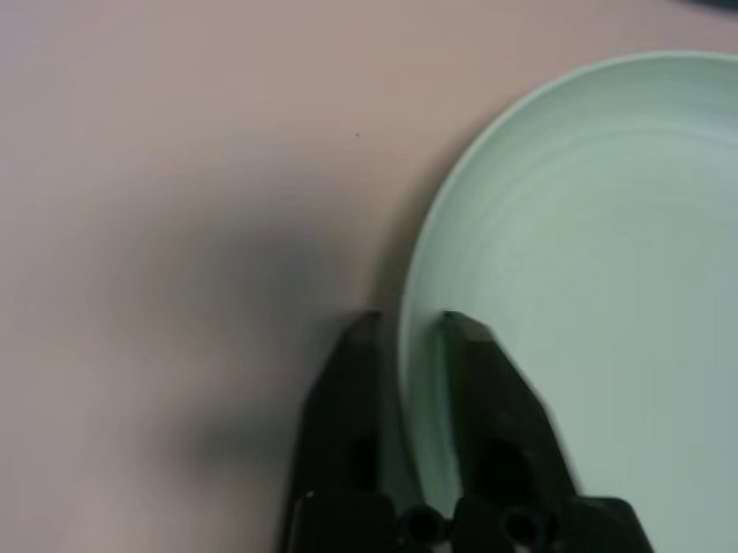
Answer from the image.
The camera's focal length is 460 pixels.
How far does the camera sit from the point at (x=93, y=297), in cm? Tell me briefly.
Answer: The distance between the lens and the point at (x=93, y=297) is 12.2 centimeters.
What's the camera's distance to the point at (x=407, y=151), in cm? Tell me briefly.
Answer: The point at (x=407, y=151) has a depth from the camera of 14.3 centimeters.
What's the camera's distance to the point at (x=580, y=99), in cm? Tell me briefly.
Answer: Seen from the camera, the point at (x=580, y=99) lies at a depth of 13.1 centimeters.
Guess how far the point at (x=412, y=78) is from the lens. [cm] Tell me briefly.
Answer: The range from the camera to the point at (x=412, y=78) is 14.9 centimeters.
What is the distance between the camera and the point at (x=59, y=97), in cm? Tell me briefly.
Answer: The camera sees the point at (x=59, y=97) at a depth of 13.5 centimeters.
